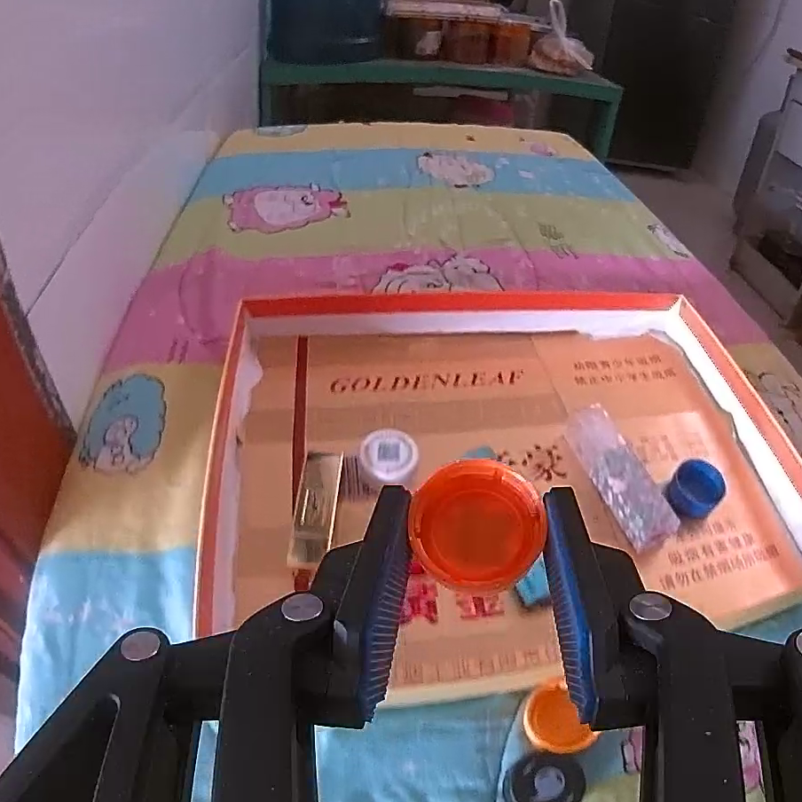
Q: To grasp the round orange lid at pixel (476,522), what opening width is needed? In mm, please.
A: Just about 30 mm.
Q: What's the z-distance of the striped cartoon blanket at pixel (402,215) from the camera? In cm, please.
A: The camera is 48.3 cm from the striped cartoon blanket at pixel (402,215).
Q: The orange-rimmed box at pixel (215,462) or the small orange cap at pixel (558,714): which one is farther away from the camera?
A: The orange-rimmed box is the farther one.
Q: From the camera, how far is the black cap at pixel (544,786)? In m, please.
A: Depth: 0.151 m.
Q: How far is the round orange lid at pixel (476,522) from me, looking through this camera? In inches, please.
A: Estimated at 4.6 in.
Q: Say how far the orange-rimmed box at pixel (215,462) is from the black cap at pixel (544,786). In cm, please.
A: Roughly 18.9 cm in a straight line.
